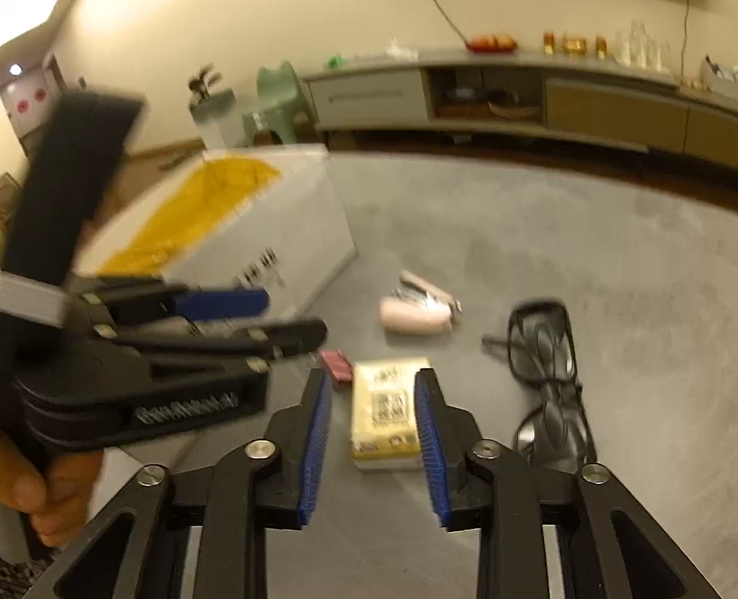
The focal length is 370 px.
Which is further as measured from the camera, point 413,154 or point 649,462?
point 413,154

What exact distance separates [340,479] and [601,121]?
1.405 metres

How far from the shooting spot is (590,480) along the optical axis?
0.208 feet

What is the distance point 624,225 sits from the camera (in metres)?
0.337

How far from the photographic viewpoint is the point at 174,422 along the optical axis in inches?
3.79

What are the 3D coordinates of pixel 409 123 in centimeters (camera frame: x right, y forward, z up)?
(17.9, 149.4, 78.0)

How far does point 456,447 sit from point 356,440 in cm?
15.3

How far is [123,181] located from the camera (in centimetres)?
281.3

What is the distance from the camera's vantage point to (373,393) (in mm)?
242

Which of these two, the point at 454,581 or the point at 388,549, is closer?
the point at 454,581

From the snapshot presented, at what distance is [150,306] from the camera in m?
0.160

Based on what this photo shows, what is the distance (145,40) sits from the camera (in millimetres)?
2078

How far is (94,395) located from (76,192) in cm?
5.4

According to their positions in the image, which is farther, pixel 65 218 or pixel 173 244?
pixel 173 244

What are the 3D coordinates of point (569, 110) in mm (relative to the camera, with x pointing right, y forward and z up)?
(741, 1071, 686)

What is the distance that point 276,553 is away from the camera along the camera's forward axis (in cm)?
19.5

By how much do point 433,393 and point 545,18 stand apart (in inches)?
68.31

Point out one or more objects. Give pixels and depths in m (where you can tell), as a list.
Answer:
- pink binder clip (336, 364)
- gold tissue pack (388, 417): 0.228 m
- pink stapler (418, 310): 0.292 m
- white cardboard box (278, 242): 0.299 m
